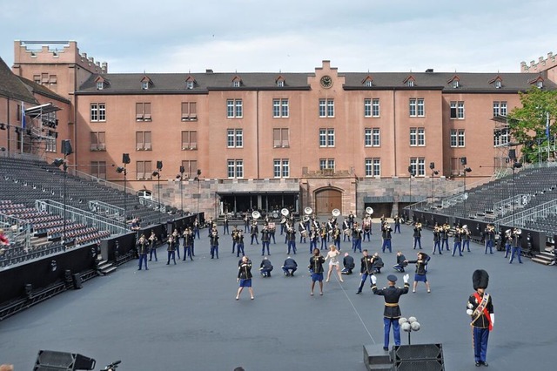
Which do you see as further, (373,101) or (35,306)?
(373,101)

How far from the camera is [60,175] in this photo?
47.9 metres

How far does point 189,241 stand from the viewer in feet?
99.0

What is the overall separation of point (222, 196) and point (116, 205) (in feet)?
60.2

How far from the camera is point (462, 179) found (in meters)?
66.8

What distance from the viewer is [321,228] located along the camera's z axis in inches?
1414

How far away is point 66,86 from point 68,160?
357 inches

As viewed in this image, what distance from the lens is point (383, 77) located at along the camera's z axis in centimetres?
6906

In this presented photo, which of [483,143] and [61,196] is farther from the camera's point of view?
[483,143]

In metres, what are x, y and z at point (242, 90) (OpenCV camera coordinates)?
(-4.36, -11.51, 64.44)

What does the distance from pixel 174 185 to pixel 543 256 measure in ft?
143

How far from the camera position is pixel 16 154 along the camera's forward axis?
4659 cm

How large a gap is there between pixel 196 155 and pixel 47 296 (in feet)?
156

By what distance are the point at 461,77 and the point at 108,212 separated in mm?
50914

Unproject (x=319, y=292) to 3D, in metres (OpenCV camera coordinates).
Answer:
(1.54, 3.98, 19.94)

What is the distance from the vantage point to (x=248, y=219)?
48750 mm

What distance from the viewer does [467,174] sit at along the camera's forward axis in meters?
66.9

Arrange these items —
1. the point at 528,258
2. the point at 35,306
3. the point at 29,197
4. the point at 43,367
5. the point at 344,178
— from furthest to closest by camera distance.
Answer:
the point at 344,178
the point at 29,197
the point at 528,258
the point at 35,306
the point at 43,367

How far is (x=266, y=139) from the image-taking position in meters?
64.6

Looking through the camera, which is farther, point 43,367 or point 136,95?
point 136,95

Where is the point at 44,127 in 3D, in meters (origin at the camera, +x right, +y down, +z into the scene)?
(-23.38, -5.79, 53.38)

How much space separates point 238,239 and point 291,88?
37286 mm

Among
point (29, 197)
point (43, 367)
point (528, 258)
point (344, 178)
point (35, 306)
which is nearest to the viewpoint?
point (43, 367)
